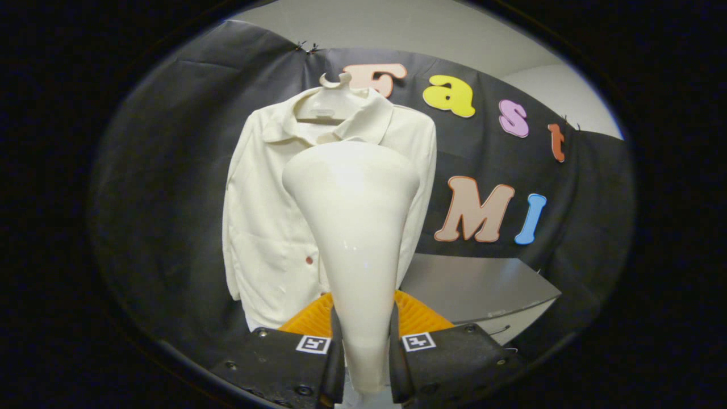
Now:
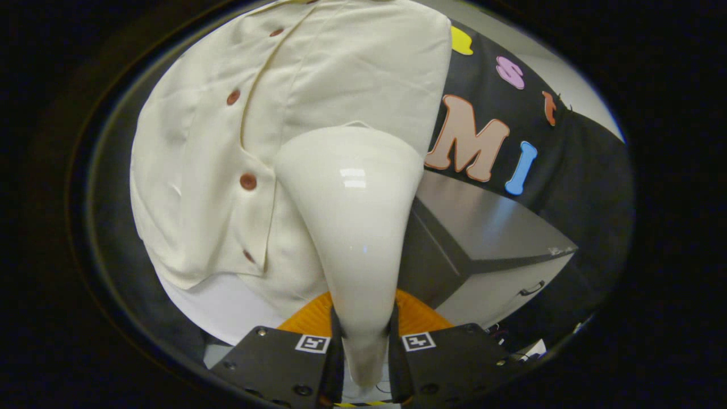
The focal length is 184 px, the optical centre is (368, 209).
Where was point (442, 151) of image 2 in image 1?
[450, 228]
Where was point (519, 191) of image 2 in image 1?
[530, 240]
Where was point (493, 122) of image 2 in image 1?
[498, 188]
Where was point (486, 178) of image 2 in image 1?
[495, 238]
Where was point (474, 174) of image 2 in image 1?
[482, 237]
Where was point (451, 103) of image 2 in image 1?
[455, 185]
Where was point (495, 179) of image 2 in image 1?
[504, 236]
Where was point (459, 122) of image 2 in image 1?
[464, 201]
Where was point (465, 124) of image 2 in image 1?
[470, 201]
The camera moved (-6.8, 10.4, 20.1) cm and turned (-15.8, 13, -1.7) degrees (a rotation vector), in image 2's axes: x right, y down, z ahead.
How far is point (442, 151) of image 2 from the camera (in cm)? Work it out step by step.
Match in image 1: (450, 228)
Lens distortion: too large to triangulate
Estimated depth ≈ 54.3 cm
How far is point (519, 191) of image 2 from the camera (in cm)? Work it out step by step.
Match in image 1: (530, 240)
Lens distortion: too large to triangulate
Estimated depth ≈ 67.0 cm
